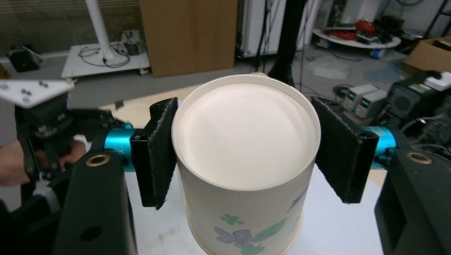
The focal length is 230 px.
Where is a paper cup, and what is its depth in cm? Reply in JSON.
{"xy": [246, 130], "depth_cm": 9.2}
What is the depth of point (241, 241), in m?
0.097
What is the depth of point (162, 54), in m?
1.906
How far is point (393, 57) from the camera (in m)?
2.456
